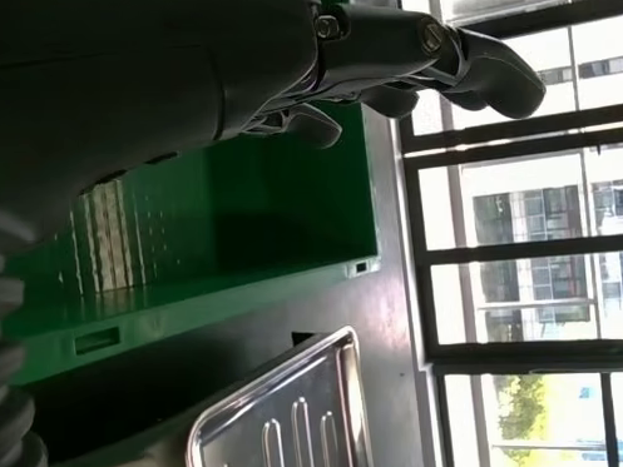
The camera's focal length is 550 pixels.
From the viewpoint of this photo, the bin at (222, 227) is 1.6 ft away.
When the surface at (154, 194) and the surface at (454, 249) are compared by distance to the camera, the closer is the surface at (154, 194).
Depth comparison of the surface at (265, 406) and the surface at (426, 242): the farther is the surface at (426, 242).
